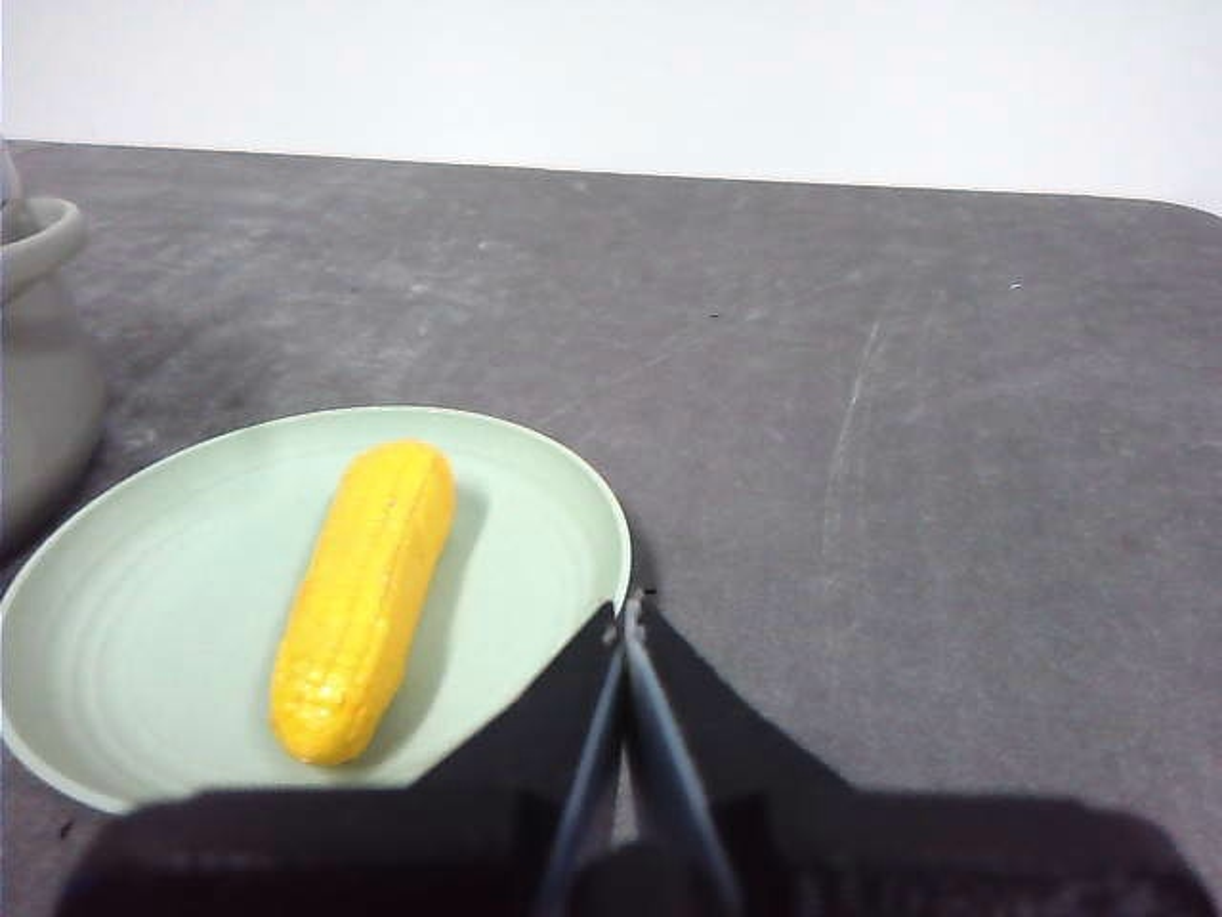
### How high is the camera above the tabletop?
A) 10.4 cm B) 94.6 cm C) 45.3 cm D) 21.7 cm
D

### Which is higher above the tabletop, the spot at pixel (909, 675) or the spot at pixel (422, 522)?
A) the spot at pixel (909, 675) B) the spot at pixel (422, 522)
B

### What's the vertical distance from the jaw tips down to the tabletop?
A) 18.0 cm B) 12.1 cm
B

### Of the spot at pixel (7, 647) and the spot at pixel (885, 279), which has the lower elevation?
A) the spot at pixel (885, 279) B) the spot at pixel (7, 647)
A

